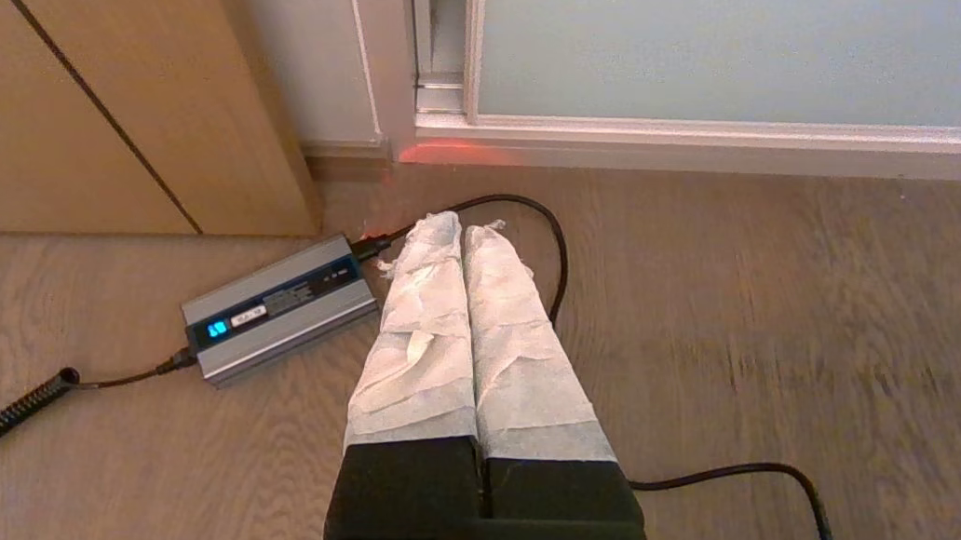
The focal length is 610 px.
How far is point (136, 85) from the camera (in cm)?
55.2
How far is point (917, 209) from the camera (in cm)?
78.8
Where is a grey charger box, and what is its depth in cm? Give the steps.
Location: (266, 314)
Opposite edges: (191, 349), (361, 273)
Size in the image = sqrt((361 - 191)**2 + (349 - 273)**2) = 186 px
Physical size ~ 22.4 cm
Depth = focal length * physical size / size in the image = 610 * 22.4 / 186 = 73.5 cm
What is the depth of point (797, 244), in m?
0.78
